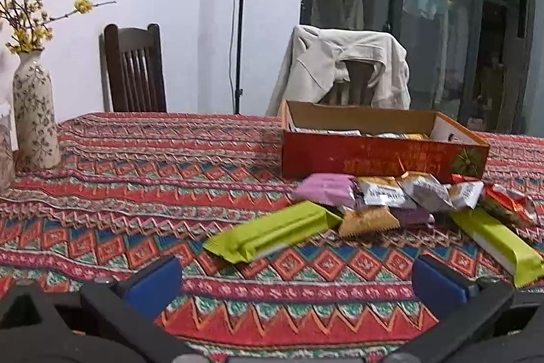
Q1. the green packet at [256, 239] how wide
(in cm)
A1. approximately 3.6 cm

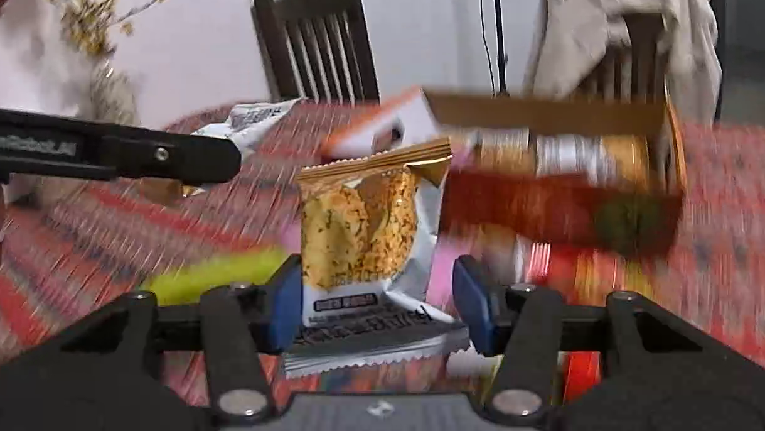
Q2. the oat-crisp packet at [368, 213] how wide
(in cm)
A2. approximately 4.0 cm

